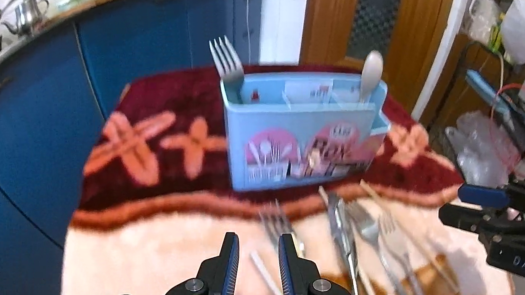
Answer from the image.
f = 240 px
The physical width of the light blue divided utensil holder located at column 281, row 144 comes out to 5.0 inches.
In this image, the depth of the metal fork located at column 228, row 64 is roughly 8.2 inches.
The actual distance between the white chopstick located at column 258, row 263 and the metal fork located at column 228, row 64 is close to 7.5 inches.
